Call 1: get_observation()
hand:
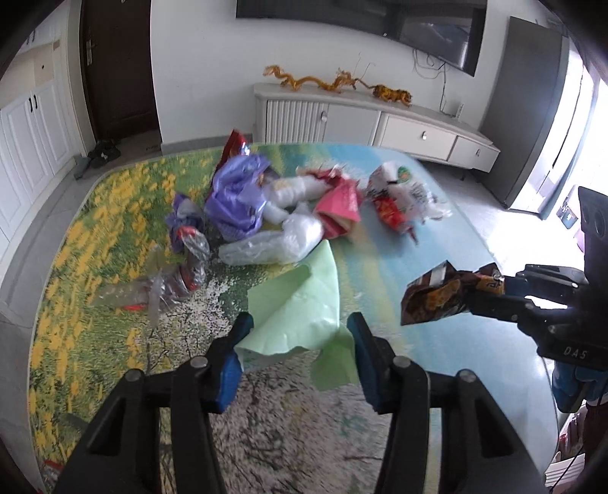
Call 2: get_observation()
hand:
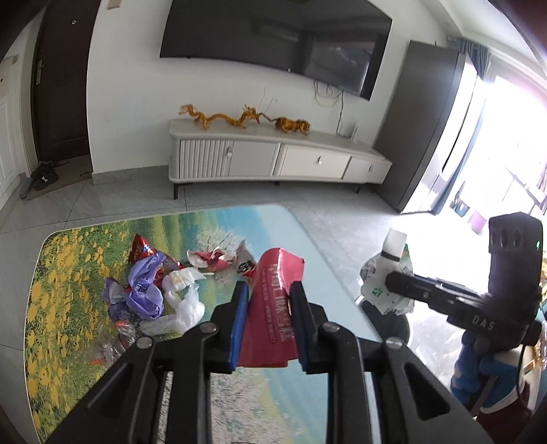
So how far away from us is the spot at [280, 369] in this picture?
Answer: About 22.7 centimetres.
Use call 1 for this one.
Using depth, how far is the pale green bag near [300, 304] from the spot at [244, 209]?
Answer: approx 10.0 centimetres
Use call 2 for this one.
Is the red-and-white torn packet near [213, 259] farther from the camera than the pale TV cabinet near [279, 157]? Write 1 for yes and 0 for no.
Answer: 0
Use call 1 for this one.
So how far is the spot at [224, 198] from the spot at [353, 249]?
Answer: Just about 12.8 centimetres.
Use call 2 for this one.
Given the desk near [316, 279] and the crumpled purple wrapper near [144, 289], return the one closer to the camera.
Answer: Pretty sure it's the crumpled purple wrapper.
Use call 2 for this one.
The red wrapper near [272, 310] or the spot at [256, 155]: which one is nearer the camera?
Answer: The red wrapper near [272, 310] is nearer.
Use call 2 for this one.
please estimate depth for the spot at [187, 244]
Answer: Maybe 35.1 centimetres.
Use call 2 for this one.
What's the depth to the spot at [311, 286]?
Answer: Somewhere near 34.7 centimetres.
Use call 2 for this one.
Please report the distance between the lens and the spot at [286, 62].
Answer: Approximately 106.9 centimetres.
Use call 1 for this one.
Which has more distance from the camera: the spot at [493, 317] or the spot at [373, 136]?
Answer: The spot at [373, 136], it's more distant.
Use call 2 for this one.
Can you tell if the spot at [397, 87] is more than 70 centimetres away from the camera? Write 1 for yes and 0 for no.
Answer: 1
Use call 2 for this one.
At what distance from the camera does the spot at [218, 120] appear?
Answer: It's about 121.6 centimetres away.
